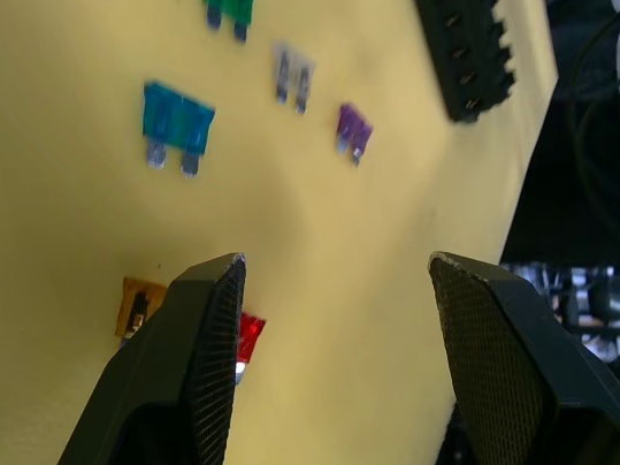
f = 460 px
From the viewpoint of this photo, the red fuse seen at (250, 333) is 11.9 cm away.
distance from the spot at (488, 69) to the red fuse seen at (250, 333) is roughly 20.2 cm
Seen from the camera, the spot at (40, 328) lies at a depth of 8.3 cm.
Looking through the camera, the spot at (345, 317) is about 16.0 cm away.
